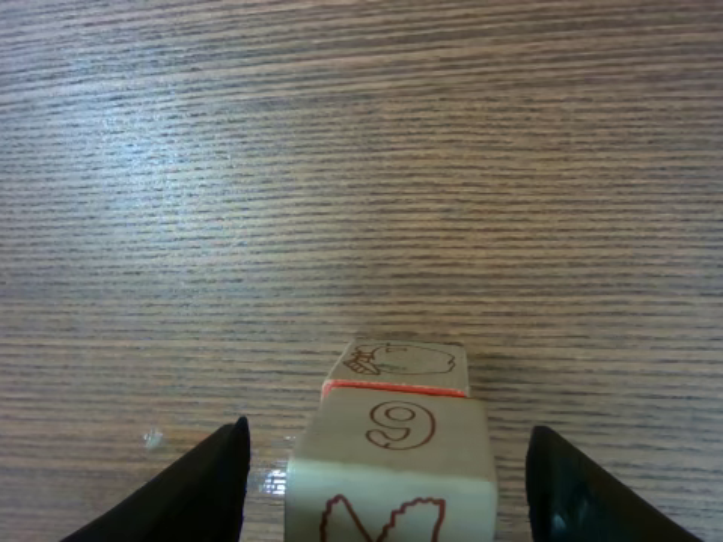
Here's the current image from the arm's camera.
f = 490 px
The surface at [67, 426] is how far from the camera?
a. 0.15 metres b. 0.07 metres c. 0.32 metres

a. 0.15 metres

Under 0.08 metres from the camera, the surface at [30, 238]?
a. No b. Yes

a. No

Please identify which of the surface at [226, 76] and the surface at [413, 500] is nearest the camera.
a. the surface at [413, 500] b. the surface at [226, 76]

a. the surface at [413, 500]

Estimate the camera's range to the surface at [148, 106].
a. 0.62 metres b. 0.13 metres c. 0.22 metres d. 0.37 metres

b. 0.13 metres

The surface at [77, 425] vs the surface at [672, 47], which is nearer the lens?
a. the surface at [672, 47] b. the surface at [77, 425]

a. the surface at [672, 47]

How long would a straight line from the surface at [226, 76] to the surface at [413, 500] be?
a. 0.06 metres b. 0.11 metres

b. 0.11 metres

